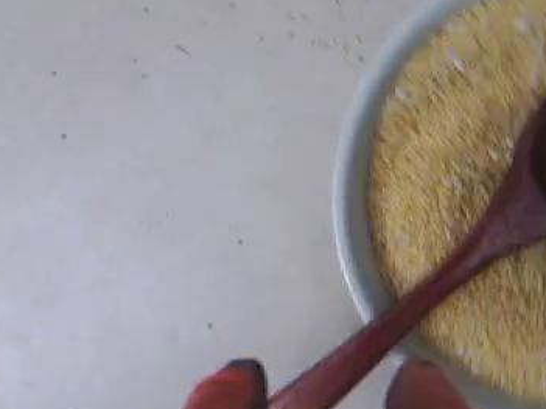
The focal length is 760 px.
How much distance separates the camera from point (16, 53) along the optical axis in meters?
0.278

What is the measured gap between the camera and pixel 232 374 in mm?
109

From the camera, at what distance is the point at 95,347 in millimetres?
285

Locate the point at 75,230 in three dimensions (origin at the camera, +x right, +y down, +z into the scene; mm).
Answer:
(-71, 10, 282)

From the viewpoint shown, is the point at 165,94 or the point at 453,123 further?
the point at 165,94

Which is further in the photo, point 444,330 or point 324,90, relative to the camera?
point 324,90

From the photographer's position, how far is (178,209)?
274 mm

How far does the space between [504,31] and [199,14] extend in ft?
0.358

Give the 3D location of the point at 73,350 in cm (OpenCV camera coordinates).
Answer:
(-7.2, 5.3, 28.6)

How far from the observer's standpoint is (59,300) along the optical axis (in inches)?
11.23

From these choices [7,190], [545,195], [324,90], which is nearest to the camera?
[545,195]

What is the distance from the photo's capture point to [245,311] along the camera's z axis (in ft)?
0.896

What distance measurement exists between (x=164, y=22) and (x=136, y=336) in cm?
11.2

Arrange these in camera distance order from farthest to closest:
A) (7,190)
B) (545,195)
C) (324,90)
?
1. (7,190)
2. (324,90)
3. (545,195)

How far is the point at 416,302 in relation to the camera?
0.681 ft

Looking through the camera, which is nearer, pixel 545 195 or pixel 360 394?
pixel 545 195

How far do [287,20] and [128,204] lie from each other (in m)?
0.085

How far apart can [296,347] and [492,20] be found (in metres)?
0.132

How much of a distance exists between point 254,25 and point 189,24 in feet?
0.075

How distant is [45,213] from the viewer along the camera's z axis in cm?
28.3

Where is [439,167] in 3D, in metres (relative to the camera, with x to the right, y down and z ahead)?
(0.046, -0.010, 0.210)

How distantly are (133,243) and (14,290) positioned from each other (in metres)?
0.048

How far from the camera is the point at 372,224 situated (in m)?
0.215
